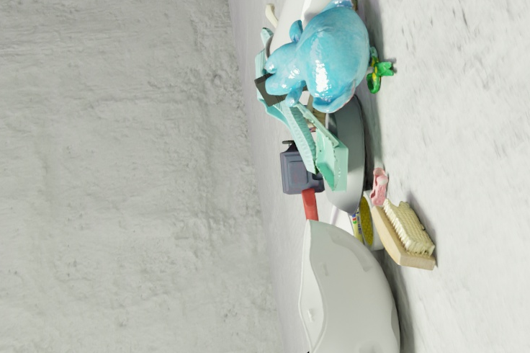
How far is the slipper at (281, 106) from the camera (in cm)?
116.1
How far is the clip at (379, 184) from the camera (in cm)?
95.6
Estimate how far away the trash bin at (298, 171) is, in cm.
129.3
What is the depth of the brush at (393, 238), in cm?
81.5
